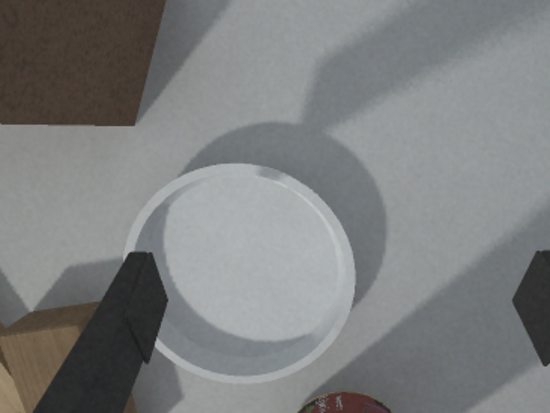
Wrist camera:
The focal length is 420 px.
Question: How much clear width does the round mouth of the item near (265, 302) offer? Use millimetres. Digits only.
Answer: 83

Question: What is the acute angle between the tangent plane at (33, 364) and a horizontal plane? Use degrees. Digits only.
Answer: 0

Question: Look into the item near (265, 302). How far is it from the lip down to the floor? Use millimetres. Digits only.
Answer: 11

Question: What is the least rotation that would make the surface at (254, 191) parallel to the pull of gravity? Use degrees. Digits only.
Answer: 90

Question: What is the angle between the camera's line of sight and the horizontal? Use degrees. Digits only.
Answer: 79

